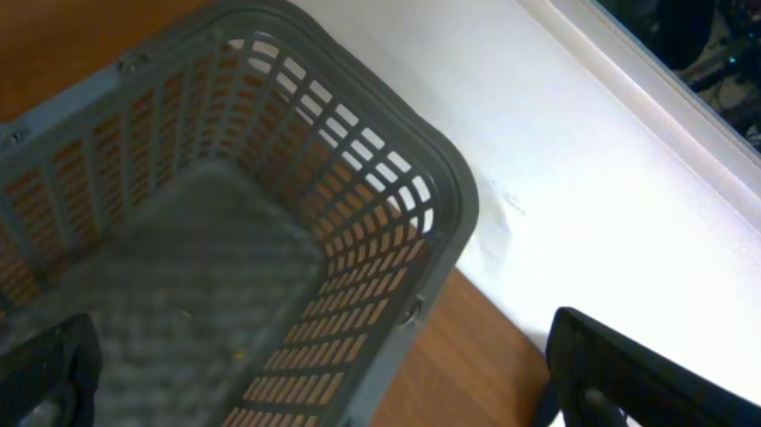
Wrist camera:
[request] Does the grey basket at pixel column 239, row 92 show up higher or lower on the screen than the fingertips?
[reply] Higher.
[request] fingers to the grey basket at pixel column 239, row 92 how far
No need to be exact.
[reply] Approximately 17 inches.
